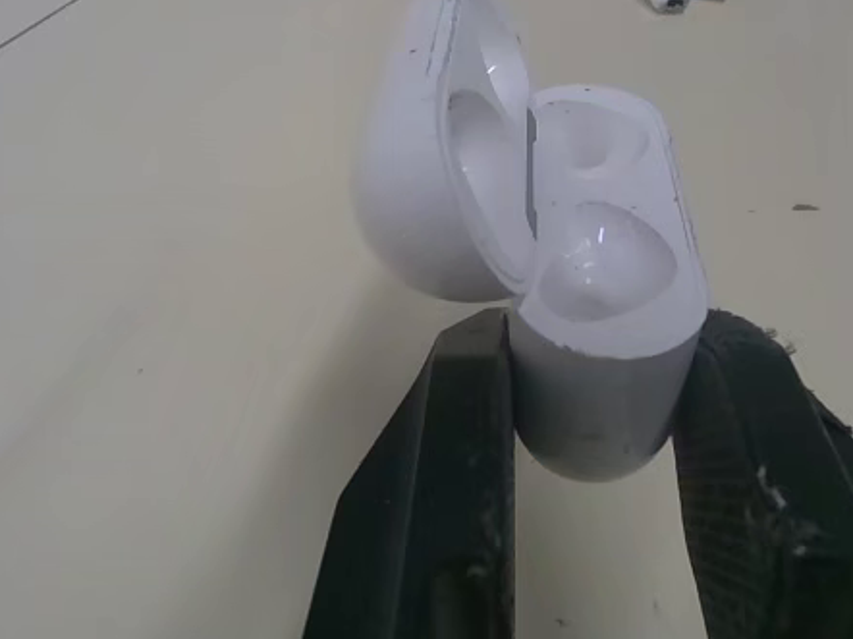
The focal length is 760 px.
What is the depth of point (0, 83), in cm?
20.1
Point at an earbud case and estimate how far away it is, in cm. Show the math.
Position in the image: (500, 190)
Endpoints: (401, 34), (678, 388)
Apparent span = sqrt((678 - 401)^2 + (388 - 34)^2) = 449 px
Real span ≈ 4.8 cm
Depth = focal length * real span / apparent span = 760 * 4.8 / 449 = 8.1 cm
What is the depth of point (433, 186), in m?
0.067
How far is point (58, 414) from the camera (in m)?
0.149
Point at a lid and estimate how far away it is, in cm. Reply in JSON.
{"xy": [440, 180], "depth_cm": 6.7}
